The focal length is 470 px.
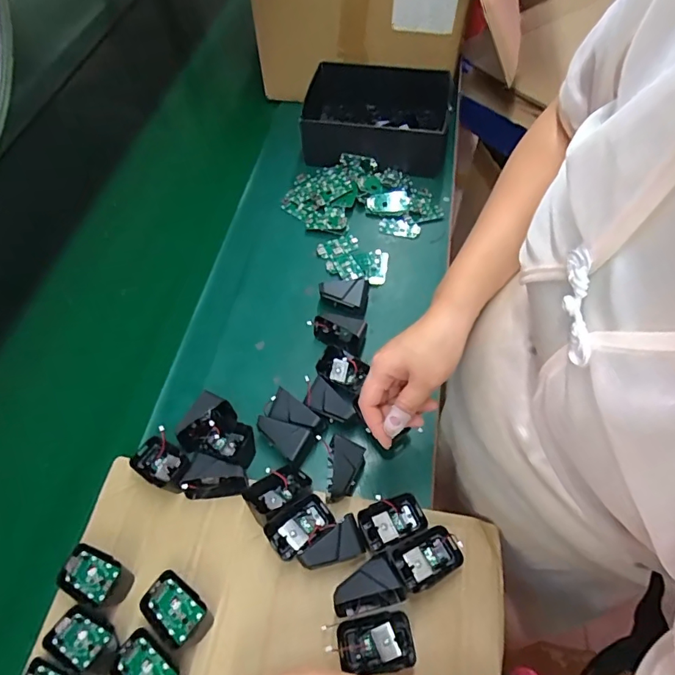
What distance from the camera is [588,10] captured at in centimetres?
102.4

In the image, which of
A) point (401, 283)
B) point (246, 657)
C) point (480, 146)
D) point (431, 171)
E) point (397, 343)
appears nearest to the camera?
point (397, 343)

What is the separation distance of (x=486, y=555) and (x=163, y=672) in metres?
0.320

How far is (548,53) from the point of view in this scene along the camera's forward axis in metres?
1.043

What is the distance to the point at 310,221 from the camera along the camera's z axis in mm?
753

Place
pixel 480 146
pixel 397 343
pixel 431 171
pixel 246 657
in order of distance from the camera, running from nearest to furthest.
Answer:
pixel 397 343
pixel 246 657
pixel 431 171
pixel 480 146

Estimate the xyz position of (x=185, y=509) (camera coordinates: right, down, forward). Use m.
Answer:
(-0.170, 0.192, 0.523)

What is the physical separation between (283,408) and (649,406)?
0.399 meters

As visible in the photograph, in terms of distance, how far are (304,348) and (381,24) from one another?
1.830ft

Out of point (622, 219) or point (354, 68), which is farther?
point (354, 68)

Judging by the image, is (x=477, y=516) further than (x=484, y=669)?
Yes

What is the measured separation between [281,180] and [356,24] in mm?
312

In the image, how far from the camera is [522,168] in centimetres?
39.8

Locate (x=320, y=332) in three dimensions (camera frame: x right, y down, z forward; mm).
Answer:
(-22, -7, 619)

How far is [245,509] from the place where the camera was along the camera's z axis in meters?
0.519

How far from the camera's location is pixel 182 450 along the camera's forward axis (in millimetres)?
533

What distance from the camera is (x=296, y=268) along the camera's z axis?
2.308ft

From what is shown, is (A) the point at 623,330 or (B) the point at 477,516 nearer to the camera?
(A) the point at 623,330

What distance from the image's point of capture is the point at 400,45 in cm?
79.7

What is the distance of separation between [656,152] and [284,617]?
0.480 m

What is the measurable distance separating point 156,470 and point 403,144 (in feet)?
2.013

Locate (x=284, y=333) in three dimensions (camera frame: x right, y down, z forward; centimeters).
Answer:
(-7.3, -0.5, 64.8)

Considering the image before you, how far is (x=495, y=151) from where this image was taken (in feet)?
3.847
